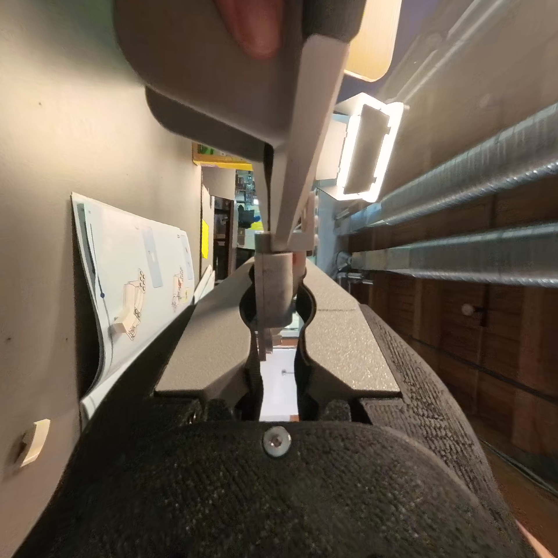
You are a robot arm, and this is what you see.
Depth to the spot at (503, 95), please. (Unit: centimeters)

roughly 217.7 centimeters

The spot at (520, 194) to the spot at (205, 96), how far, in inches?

roughly 130.6 inches

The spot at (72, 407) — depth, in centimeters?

roughly 13.7 centimeters

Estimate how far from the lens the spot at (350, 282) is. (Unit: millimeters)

roughly 4867 millimeters

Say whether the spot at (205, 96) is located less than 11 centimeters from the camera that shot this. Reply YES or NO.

YES

